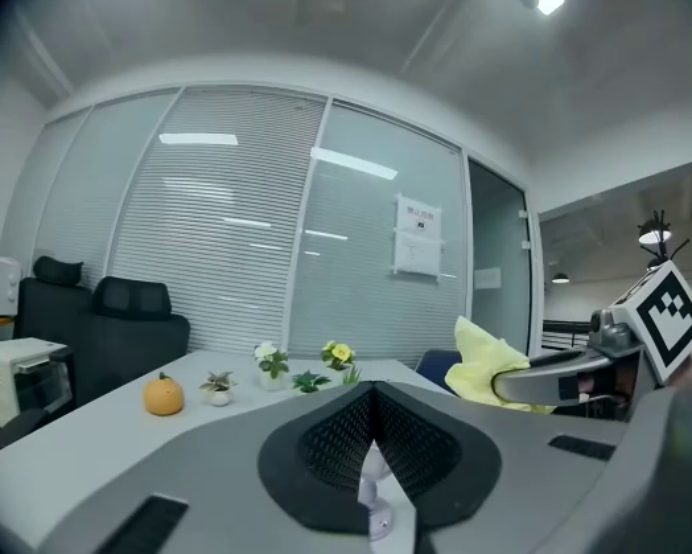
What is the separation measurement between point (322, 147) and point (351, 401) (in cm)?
135.9

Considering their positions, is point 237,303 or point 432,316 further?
point 432,316

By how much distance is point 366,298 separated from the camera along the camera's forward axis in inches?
42.29

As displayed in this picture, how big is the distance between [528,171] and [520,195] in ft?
1.372

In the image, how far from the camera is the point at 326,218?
3.531 feet

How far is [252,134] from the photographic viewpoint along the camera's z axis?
1.048 metres

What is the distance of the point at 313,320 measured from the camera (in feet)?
3.298

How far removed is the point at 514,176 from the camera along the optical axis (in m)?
1.522

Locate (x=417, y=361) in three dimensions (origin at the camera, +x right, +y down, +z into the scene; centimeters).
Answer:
(42.7, 51.7, 109.3)

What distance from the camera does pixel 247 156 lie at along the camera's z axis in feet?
3.360

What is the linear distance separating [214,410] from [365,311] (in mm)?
809

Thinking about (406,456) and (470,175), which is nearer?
(406,456)

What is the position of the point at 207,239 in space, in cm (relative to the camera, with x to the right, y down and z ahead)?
(-71.0, -18.9, 93.1)

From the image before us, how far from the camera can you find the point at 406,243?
114.9 centimetres

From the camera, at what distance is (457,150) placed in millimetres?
1370

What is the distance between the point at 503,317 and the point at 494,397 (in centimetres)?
214.8

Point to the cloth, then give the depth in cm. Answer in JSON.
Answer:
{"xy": [489, 362], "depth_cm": 15.1}

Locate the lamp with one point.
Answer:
(377, 487)

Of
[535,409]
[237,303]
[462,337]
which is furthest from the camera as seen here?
[237,303]
